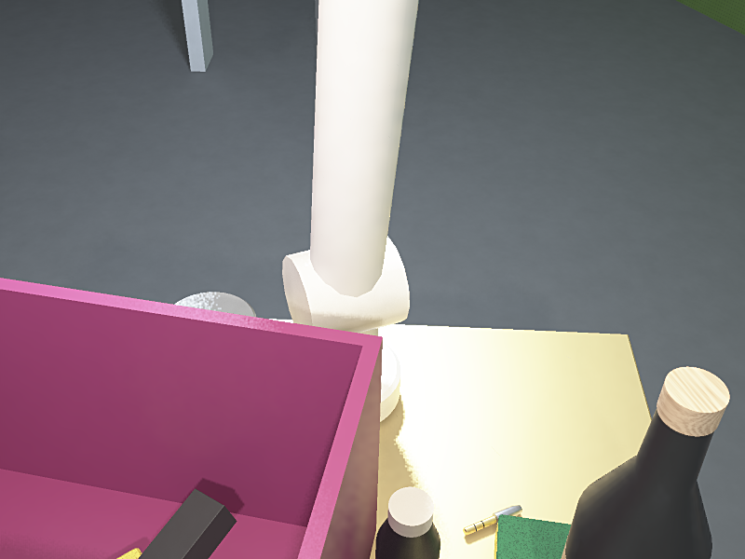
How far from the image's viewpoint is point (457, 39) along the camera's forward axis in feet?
10.178

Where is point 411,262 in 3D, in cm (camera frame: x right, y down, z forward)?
(9.7, -4.3, 205.8)

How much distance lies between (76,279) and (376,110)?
1617 millimetres

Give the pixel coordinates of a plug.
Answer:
(493,519)

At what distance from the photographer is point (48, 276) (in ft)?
6.537

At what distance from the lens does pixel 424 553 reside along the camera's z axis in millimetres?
547

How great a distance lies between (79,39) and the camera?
9.988 feet

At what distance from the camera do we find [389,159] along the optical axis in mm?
580

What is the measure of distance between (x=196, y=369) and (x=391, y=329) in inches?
12.60

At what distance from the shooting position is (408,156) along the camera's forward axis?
244.9cm

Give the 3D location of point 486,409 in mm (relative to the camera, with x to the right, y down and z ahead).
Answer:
(108, 123, 783)

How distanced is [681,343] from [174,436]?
4.854 feet

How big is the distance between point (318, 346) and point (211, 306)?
188mm

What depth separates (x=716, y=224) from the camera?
2.204 m

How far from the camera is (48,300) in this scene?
566 millimetres

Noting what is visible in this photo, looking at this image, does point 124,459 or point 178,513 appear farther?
point 124,459

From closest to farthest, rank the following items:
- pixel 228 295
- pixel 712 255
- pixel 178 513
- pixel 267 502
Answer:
pixel 178 513 < pixel 267 502 < pixel 228 295 < pixel 712 255
